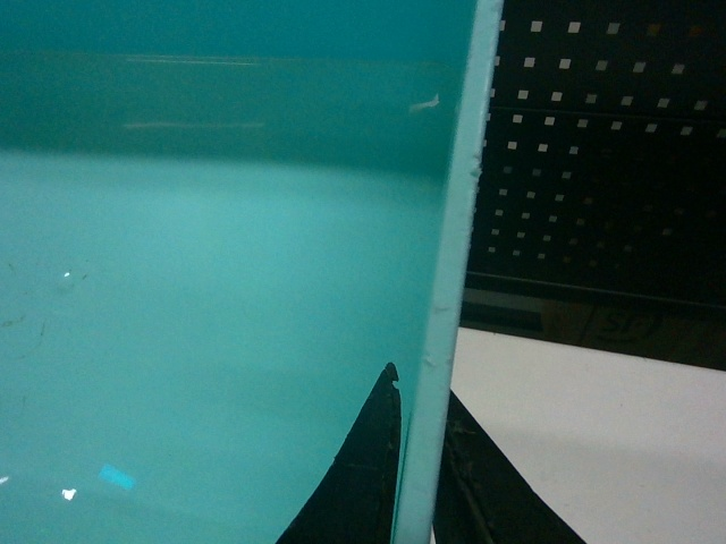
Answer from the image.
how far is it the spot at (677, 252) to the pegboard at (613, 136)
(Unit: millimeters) 224 millimeters.
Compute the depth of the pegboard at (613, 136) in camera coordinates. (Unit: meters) 0.542 meters.
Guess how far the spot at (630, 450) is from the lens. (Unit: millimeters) 324 millimeters.
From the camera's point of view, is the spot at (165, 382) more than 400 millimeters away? No.
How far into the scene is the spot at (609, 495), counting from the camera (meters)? 0.304 meters.
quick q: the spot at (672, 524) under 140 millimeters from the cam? No.
